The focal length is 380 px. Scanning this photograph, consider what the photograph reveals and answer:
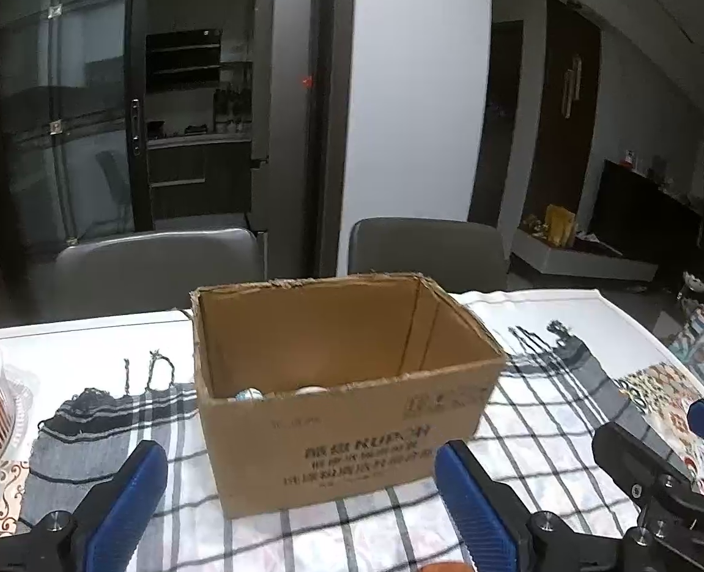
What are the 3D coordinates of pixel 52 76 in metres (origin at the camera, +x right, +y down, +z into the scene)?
(-1.053, -0.863, 0.912)

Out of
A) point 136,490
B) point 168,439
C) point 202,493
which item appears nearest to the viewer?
point 136,490

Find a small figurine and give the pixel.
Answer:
(248,395)

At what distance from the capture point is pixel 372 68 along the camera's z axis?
1.23 meters

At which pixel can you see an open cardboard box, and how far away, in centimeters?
(341,416), 23.7 centimeters

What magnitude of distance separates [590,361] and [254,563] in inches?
22.98

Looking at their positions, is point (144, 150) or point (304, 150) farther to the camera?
point (304, 150)

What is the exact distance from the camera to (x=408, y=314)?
41.0 cm

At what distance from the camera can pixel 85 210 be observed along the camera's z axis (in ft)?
3.97

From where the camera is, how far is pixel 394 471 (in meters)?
0.30

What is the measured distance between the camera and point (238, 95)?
10.038 feet

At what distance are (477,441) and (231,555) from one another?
0.941 feet

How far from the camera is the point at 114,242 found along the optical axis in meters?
0.53

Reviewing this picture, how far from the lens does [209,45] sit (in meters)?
2.58

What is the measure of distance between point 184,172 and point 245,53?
3.964 feet

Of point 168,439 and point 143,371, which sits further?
point 143,371

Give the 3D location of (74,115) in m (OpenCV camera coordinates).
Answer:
(-0.987, -0.696, 1.024)

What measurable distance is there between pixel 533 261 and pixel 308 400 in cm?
273.5

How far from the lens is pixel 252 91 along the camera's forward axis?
53.35 inches
